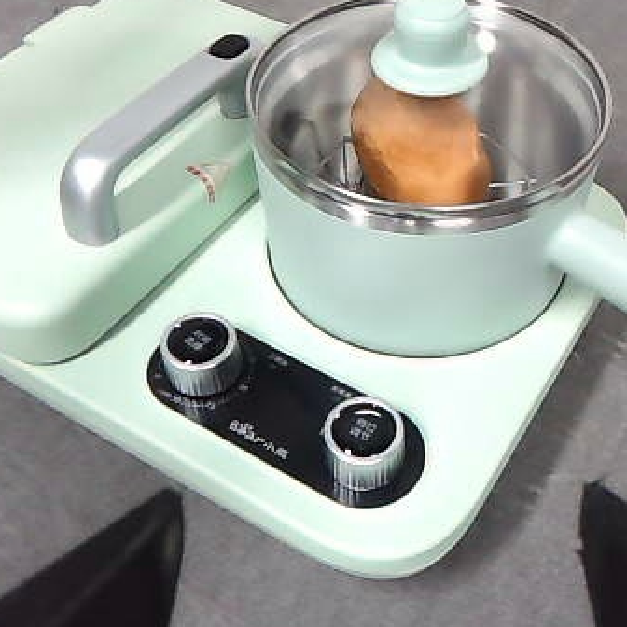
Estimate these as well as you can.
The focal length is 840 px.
Q1. Given the gripper's current pointing direction, how far ahead of the fingertips is the mint-green knob in mm? Roughly is fine. Just the number.
A1. 241

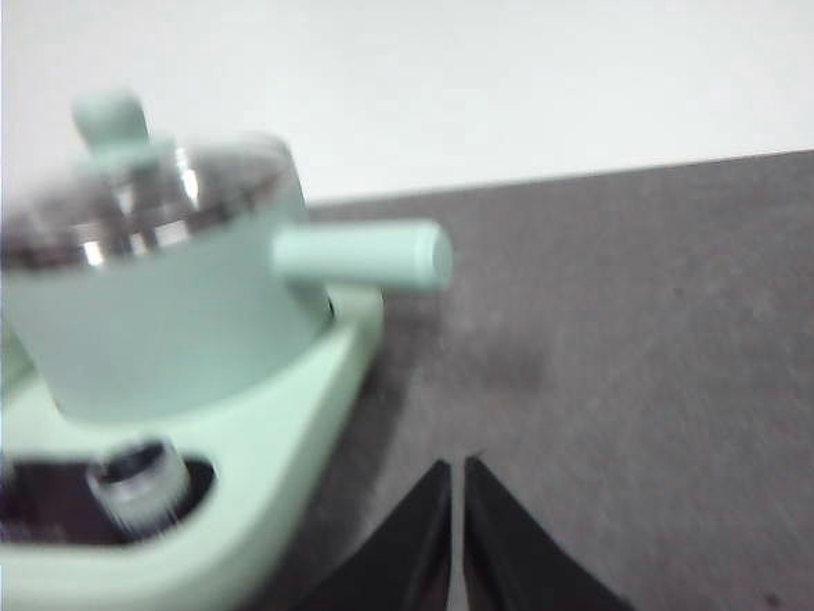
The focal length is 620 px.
Q2. Given the gripper's current pointing direction, how far ahead of the fingertips is the lid in mm? Roughly is fine. Just the number.
A2. 201

